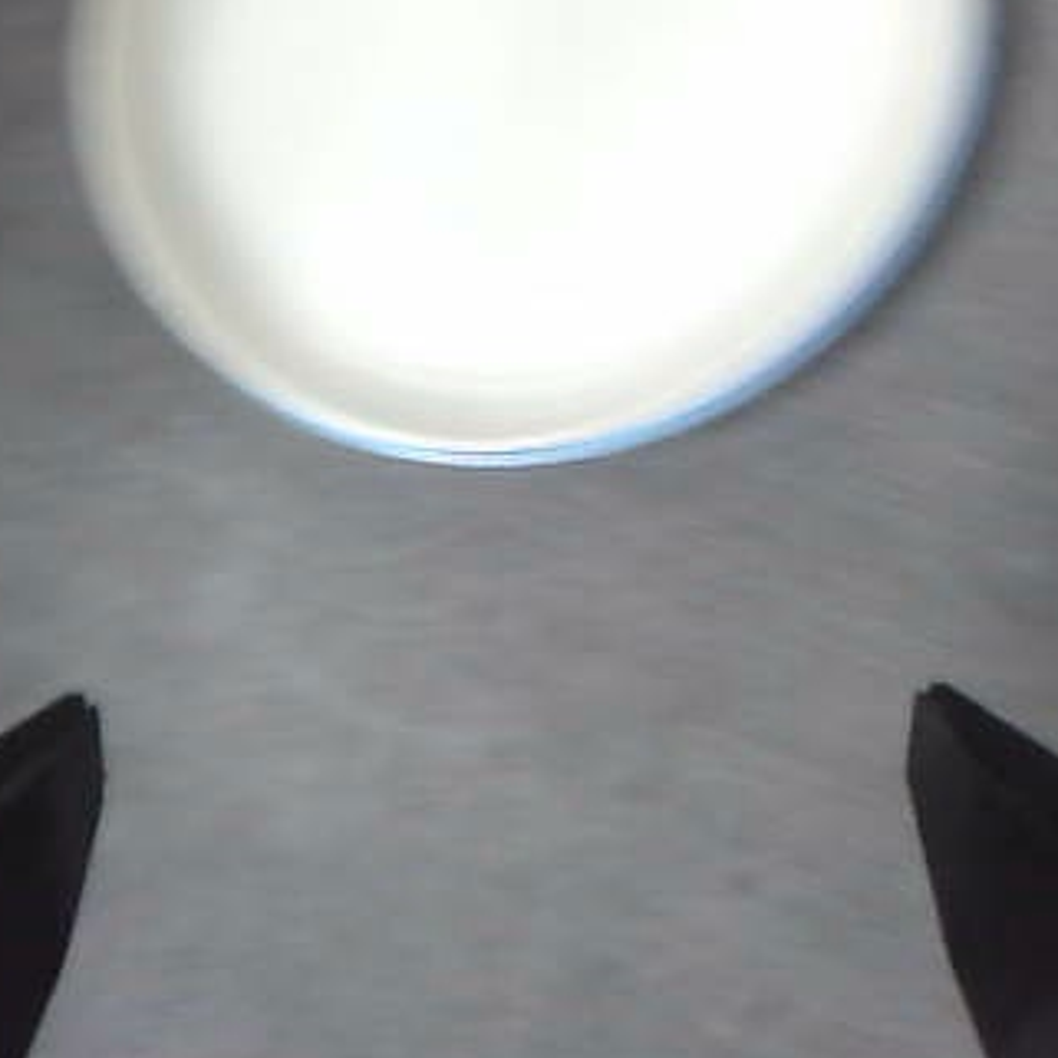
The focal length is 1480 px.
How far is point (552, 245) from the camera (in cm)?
35.1
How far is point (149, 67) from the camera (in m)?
0.384
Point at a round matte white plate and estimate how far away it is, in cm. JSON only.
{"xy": [525, 51], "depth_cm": 36.4}
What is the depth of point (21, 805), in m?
0.104
